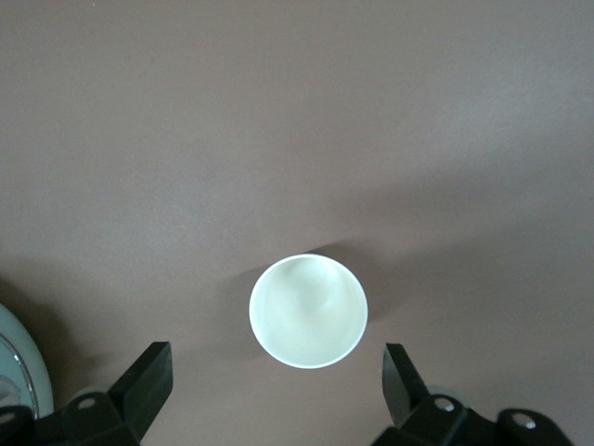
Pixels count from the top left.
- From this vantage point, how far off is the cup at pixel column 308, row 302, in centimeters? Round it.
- 31 centimeters
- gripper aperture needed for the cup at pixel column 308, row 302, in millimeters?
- 84 millimeters
